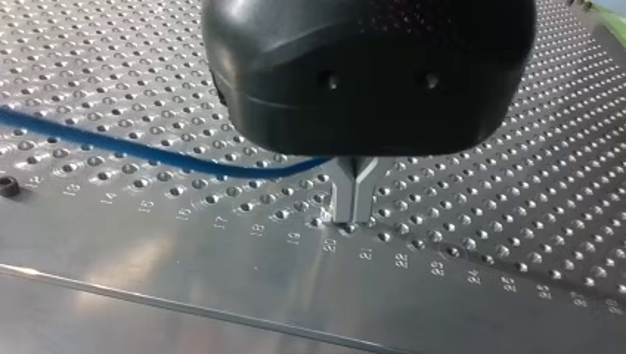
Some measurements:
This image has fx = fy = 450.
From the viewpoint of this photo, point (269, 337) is 19.7 cm away.
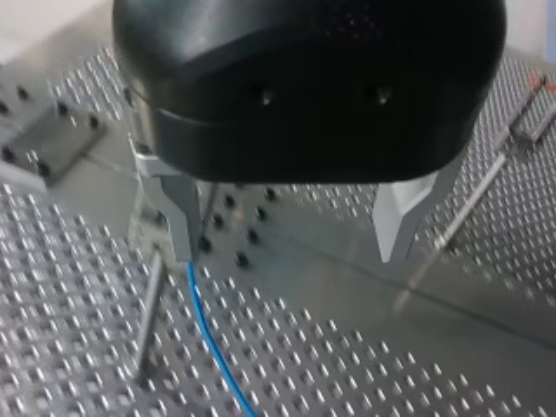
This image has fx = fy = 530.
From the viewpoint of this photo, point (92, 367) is 30.7 cm away.
